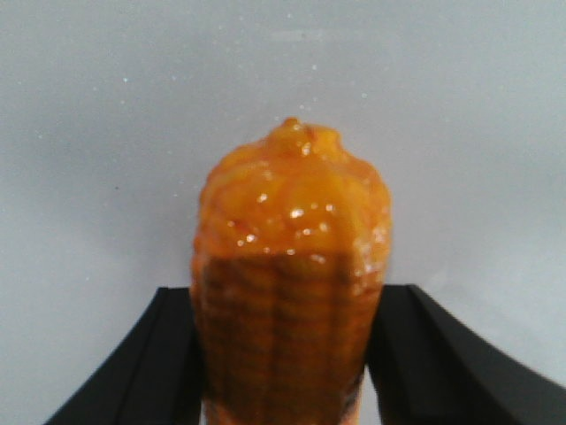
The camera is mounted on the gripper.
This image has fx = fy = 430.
The surface at [315, 135] vs the surface at [88, 36]: is the first one nearer the camera? (Y/N)
Y
Find out if the surface at [361, 57] is farther than 30 centimetres from the camera
(Y/N)
N
what's the real distance the surface at [315, 135] to the surface at [361, 57]
Roughly is fine. Use a full sentence.
The real-world distance between the surface at [315, 135] and the surface at [361, 57] is approximately 3 centimetres.
The surface at [185, 64] — depth? Roughly is fine. Use a full sentence.
The camera is separated from the surface at [185, 64] by 12 centimetres.
Depth of the surface at [500, 133] from the viewer? Roughly is fine. Use a full sentence.
From the lens, the surface at [500, 133] is about 11 centimetres away.
Estimate the distance from the camera to the surface at [547, 287]. Roughly is fine. Tell me briefly.
The surface at [547, 287] is at a depth of 12 centimetres.
Please estimate how far the surface at [185, 64] lies from the surface at [547, 287]. Roughly is fine. Use a full sentence.
In the real scene, the surface at [185, 64] and the surface at [547, 287] are separated by 12 centimetres, point to point.
